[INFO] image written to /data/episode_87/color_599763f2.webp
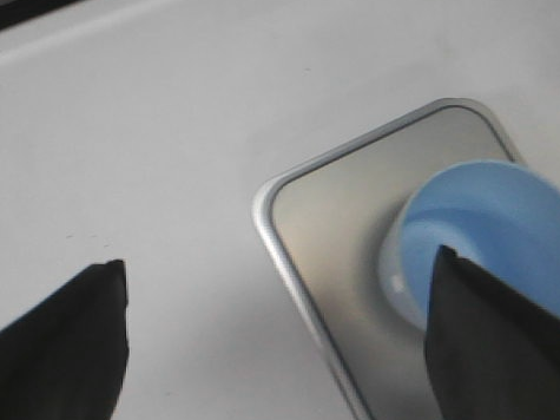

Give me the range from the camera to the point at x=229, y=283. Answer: 32.8 centimeters
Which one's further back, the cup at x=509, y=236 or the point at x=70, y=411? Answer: the cup at x=509, y=236
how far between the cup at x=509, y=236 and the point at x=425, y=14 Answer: 17.3 centimeters
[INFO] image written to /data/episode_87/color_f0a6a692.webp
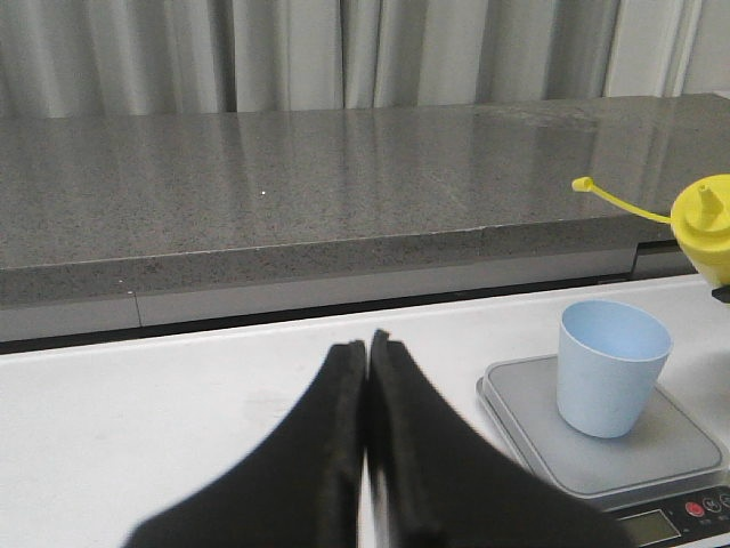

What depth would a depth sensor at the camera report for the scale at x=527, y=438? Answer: 41.9 centimeters
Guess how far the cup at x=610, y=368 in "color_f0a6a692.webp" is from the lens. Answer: 37.6 centimeters
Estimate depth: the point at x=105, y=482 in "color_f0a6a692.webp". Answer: 43.1 centimeters
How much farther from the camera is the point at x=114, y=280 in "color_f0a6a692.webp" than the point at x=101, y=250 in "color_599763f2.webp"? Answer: 23.1 centimeters
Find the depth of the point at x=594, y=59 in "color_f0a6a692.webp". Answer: 124.6 centimeters
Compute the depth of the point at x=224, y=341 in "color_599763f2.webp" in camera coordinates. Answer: 32.2 centimeters
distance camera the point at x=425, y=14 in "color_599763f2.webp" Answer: 36.4 centimeters
